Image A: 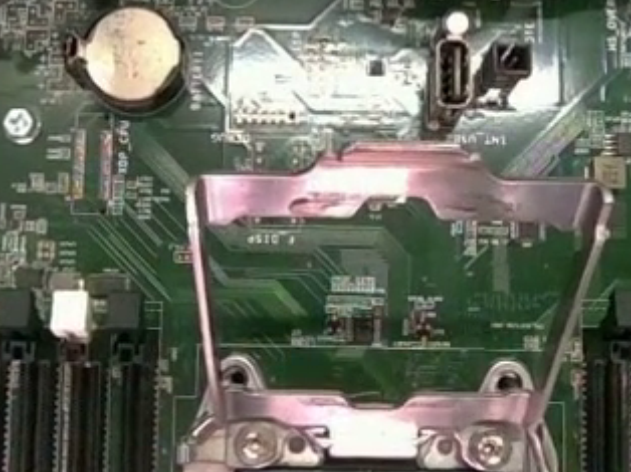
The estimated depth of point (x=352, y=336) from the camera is 16.3 centimetres.
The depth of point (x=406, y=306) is 16.4 centimetres.
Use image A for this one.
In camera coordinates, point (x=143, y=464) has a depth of 15.7 centimetres.
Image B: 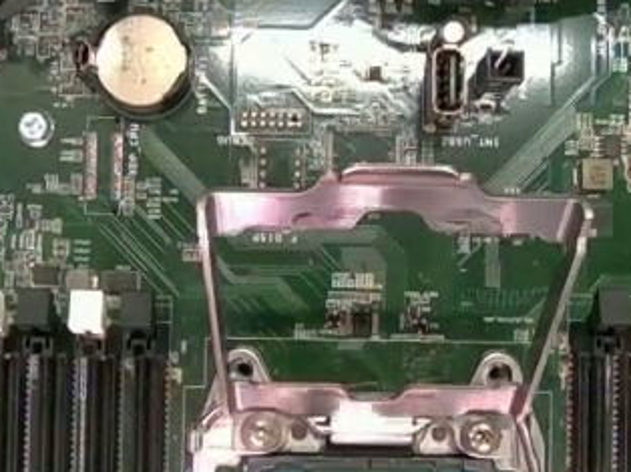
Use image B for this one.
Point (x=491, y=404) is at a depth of 16.8 centimetres.
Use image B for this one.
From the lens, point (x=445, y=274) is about 17.4 centimetres away.
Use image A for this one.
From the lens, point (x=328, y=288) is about 16.5 centimetres away.
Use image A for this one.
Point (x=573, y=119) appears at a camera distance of 17.0 centimetres.
